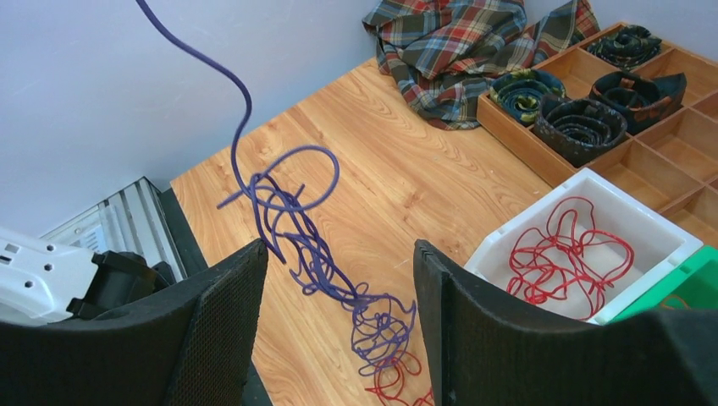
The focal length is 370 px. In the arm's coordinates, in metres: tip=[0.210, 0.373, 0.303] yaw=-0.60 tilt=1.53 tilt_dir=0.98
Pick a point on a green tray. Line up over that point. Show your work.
Green tray: pixel (687, 288)
Where the gripper would land: (405, 389)
Error right in the image ≈ 0.272 m
Error up in the image ≈ 0.068 m
Image right, in the arm's axes = (cos(yaw), sin(yaw)) = (cos(-0.60), sin(-0.60)) = (0.825, -0.565)
Image up, in the arm's axes = (-sin(yaw), cos(yaw)) = (0.565, 0.825)
Move = error right × image right + error up × image up = 0.272 × (0.825, -0.565) + 0.068 × (0.565, 0.825) = (0.263, -0.098) m
Goal = tip + move = (0.210, 0.373) + (0.263, -0.098) = (0.473, 0.275) m
Distance to move = √(0.263² + (-0.098)²) = 0.281 m
Lined up to begin with (within 0.02 m)? 0.281 ≥ 0.02, so no
